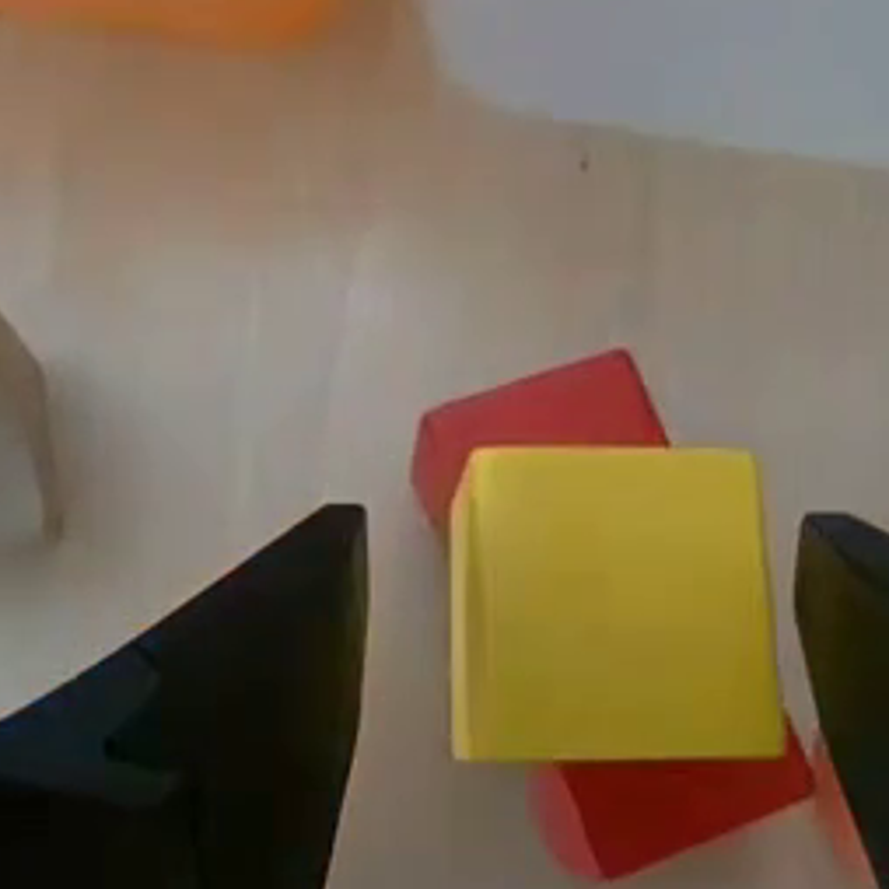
Would the yellow cube at (607,551) have to move rightward in the picture to reach its centre? no
Would the yellow cube at (607,551) get closer to the centre if the camera's view shifted right? yes
